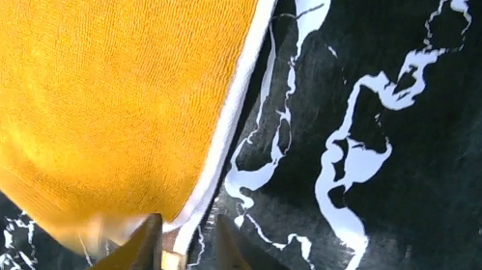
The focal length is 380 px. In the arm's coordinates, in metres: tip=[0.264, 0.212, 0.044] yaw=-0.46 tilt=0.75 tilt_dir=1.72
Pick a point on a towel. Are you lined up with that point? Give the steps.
Towel: pixel (78, 67)
Going straight down, the gripper lands at: (222, 199)
Error right in the picture ≈ -0.069 m
Error up in the picture ≈ 0.061 m
Picture right, in the arm's axes = (cos(yaw), sin(yaw)) = (cos(-0.46), sin(-0.46)) = (0.896, -0.444)
Picture up, in the arm's axes = (-sin(yaw), cos(yaw)) = (0.444, 0.896)
Move = error right · picture right + error up · picture up = -0.069 · (0.896, -0.444) + 0.061 · (0.444, 0.896) = (-0.035, 0.085) m
Target = tip + move = (0.264, 0.212) + (-0.035, 0.085) = (0.229, 0.297) m
Distance to move = √((-0.035)² + 0.085²) = 0.092 m
Lined up (within 0.02 m)? 0.092 ≥ 0.02, so no
